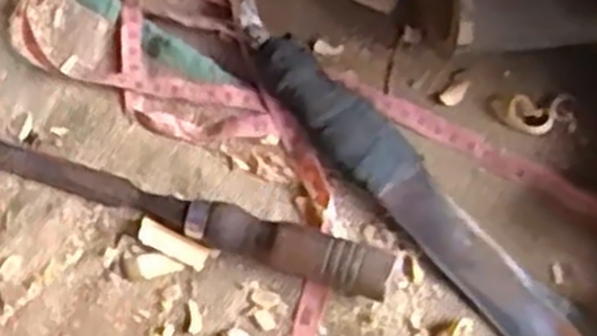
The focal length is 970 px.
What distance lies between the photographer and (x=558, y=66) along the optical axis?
0.54 m

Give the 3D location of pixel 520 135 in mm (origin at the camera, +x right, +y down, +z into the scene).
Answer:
(119, -17, 532)

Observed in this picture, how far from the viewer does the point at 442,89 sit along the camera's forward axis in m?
0.54

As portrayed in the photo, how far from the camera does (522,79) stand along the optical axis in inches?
21.37

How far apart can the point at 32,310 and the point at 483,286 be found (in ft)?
0.75

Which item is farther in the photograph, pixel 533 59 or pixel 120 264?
pixel 533 59

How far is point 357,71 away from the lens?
54.8cm

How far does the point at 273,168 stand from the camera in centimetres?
51.8

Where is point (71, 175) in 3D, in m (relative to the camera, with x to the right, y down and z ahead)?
(-0.120, 0.004, 0.503)

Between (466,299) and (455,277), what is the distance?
0.48 inches

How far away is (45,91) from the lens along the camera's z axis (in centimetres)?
52.4

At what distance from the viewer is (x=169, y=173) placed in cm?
50.6

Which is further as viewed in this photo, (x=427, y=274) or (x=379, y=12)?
(x=379, y=12)

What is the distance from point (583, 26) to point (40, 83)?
0.952 feet

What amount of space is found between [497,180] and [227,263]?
0.15m

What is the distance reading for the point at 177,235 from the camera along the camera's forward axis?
49.2 cm

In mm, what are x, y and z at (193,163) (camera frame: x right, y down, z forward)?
(-56, -2, 510)

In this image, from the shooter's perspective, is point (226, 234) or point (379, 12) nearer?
point (226, 234)

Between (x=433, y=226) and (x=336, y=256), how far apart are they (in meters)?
0.06

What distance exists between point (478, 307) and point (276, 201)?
4.55 inches

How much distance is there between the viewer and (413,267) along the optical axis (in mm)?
498
